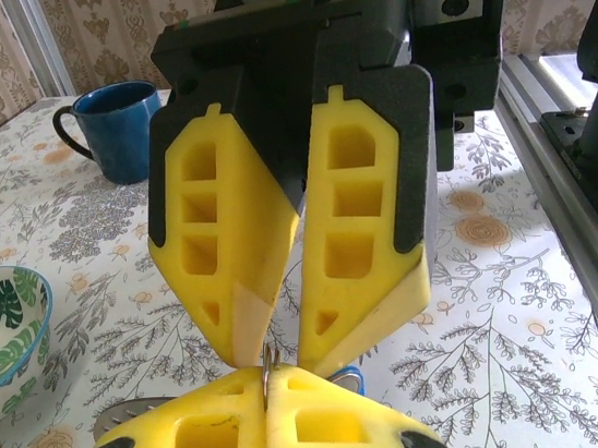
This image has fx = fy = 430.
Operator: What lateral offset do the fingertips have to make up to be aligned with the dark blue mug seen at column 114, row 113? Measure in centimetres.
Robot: 14.3 to the left
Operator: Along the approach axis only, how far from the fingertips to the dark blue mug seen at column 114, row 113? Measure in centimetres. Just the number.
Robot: 34.8
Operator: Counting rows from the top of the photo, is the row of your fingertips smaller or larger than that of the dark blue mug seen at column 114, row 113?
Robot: larger
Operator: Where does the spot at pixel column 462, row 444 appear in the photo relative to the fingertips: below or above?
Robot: below
